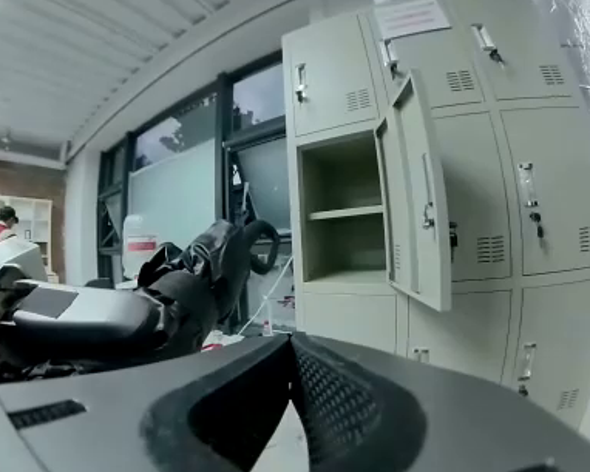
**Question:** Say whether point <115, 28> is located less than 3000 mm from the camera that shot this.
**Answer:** Yes

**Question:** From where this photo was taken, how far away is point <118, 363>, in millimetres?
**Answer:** 101 mm from the camera.

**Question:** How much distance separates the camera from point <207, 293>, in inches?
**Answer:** 7.2 in.

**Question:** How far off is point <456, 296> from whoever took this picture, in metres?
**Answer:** Roughly 0.493 m.

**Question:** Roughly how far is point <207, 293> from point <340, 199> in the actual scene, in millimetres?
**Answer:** roughly 900 mm

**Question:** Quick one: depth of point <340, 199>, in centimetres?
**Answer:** Its depth is about 101.4 cm.

